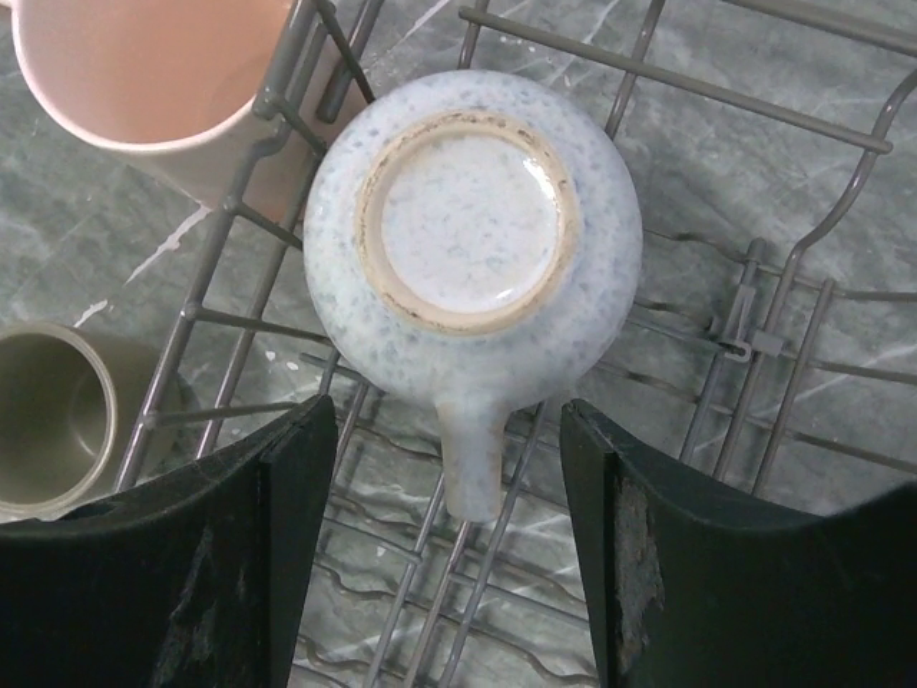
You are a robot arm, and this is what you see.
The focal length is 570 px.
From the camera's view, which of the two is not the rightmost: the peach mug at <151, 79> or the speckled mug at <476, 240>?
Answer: The peach mug.
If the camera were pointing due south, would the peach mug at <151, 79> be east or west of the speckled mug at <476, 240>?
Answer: East.
